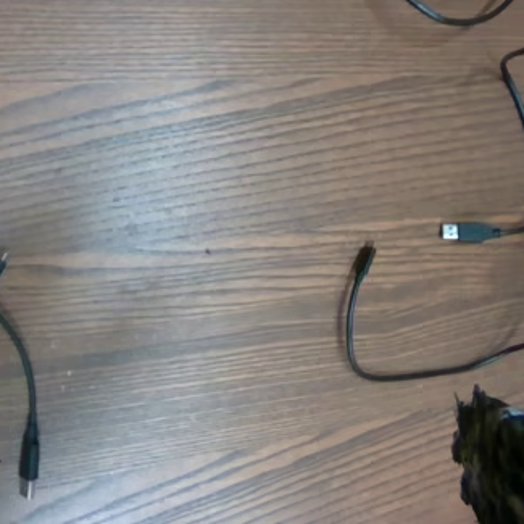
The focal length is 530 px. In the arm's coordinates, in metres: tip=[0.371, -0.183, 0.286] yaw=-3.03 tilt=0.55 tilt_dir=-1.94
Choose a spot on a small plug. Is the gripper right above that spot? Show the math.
Small plug: at (476, 232)
Spot straight below the gripper: (105, 290)
Offset right in the image ≈ 0.314 m
Offset up in the image ≈ 0.045 m
Image right, in the arm's axes = (cos(yaw), sin(yaw)) = (cos(-3.03), sin(-3.03)) = (-0.994, -0.111)
Image up, in the arm's axes = (-sin(yaw), cos(yaw)) = (0.111, -0.994)
Move = offset right × image right + offset up × image up = 0.314 × (-0.994, -0.111) + 0.045 × (0.111, -0.994) = (-0.307, -0.080) m
New position = tip + move = (0.371, -0.183) + (-0.307, -0.080) = (0.064, -0.263) m
Length of the move = √((-0.307)² + (-0.080)²) = 0.317 m
Lined up (within 0.02 m)? 0.317 ≥ 0.02, so no
